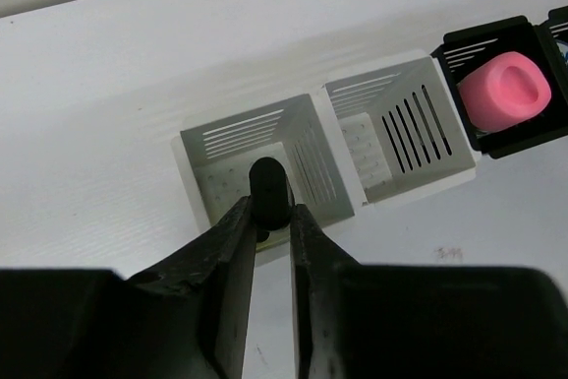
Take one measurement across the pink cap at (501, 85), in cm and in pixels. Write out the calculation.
Actual size ≈ 4.0 cm
Edges: (489, 61), (519, 122)
Apparent size = √((519 - 489)² + (122 - 61)²) = 68 px
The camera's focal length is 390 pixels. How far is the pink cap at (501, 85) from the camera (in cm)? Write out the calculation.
Distance = focal length · actual size / apparent size = 390 · 4.0 / 68 = 22.9 cm
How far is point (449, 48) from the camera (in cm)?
25.6
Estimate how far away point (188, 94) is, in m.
0.317
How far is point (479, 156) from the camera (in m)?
0.231
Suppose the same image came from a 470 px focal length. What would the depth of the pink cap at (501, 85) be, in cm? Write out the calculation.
Distance = focal length · actual size / apparent size = 470 · 4.0 / 68 = 27.6 cm
